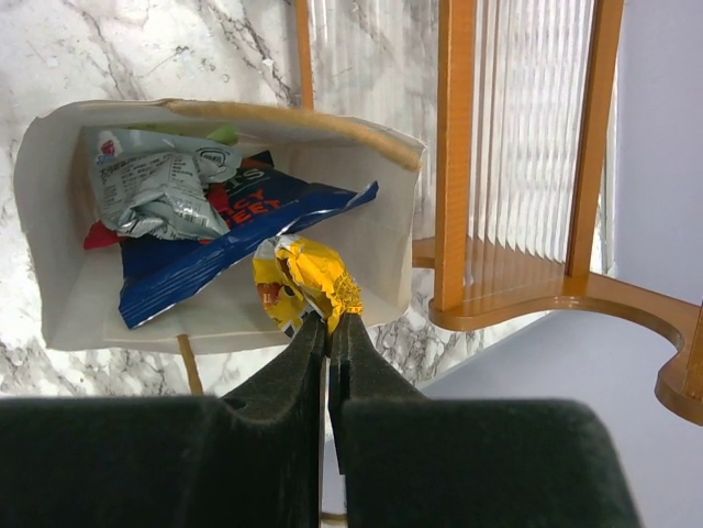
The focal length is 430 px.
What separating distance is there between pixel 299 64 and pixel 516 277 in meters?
0.247

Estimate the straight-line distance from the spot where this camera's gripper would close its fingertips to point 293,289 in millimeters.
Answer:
18

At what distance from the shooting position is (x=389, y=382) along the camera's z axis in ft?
0.281

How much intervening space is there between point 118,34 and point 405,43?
9.24 inches

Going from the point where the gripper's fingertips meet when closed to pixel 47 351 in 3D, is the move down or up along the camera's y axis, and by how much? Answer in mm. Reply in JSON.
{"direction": "down", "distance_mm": 48}

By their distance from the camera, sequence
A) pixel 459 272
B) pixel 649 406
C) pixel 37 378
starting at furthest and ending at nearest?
pixel 649 406 → pixel 37 378 → pixel 459 272

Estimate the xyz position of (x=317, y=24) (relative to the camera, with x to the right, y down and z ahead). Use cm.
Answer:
(-2.9, -19.8, 35.3)

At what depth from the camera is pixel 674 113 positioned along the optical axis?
49.6cm

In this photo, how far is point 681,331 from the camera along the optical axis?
0.242 m

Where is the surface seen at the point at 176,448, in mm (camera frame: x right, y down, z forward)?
(-13, 14, 32)

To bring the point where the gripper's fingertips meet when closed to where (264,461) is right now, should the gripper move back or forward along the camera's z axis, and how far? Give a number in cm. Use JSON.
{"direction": "back", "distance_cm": 10.4}

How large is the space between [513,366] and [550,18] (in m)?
0.413

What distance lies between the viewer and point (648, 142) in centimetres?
52.9

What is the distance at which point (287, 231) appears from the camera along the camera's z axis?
217 mm

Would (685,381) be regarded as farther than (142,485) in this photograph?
Yes

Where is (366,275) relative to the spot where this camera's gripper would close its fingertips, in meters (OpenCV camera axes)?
(0.014, -0.013, 0.094)

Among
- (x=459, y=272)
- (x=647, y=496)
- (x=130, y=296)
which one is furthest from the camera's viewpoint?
(x=647, y=496)

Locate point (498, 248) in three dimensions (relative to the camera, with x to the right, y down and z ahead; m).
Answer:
(0.139, -0.017, 0.414)

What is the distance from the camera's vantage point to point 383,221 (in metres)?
0.227

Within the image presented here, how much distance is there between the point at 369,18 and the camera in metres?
0.370

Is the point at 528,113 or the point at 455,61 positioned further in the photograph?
the point at 528,113

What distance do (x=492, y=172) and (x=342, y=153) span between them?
0.274 metres

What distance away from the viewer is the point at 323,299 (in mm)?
137

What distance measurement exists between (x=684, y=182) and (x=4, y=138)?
2.211 feet

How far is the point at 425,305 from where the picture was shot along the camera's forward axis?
1.597 ft

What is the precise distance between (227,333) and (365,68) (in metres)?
0.287

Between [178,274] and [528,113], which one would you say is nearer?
[178,274]
